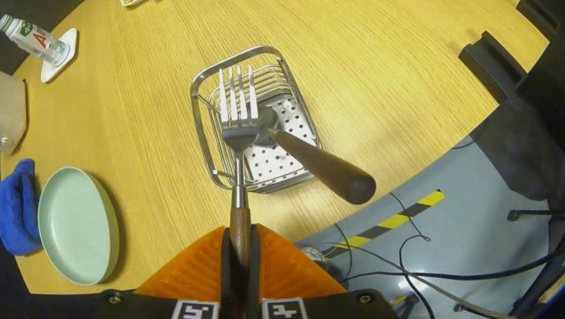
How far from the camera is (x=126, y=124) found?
32.8 centimetres

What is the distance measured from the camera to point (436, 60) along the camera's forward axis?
224 mm

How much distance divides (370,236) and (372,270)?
14.0cm

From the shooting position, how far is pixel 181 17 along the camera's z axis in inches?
13.71

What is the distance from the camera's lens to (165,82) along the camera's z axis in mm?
325

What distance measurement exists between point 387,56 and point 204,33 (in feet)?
0.814

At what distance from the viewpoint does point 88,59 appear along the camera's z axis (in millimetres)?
403

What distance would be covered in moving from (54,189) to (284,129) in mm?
384

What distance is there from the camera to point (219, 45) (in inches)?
12.35

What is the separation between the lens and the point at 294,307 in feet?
0.237

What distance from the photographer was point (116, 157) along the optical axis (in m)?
0.319

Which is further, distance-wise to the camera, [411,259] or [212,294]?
[411,259]

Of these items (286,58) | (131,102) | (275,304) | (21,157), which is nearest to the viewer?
(275,304)

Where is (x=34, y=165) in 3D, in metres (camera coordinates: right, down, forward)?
(-0.505, 0.038, 0.385)

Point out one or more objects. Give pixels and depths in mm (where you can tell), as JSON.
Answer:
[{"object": "wire cutlery holder", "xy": [279, 166]}, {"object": "bottle", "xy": [34, 37], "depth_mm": 332}, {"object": "spoon", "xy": [316, 154]}]

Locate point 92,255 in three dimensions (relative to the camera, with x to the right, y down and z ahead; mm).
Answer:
(-252, 166, 286)

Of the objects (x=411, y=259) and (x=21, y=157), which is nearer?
(x=21, y=157)

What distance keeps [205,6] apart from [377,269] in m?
0.963
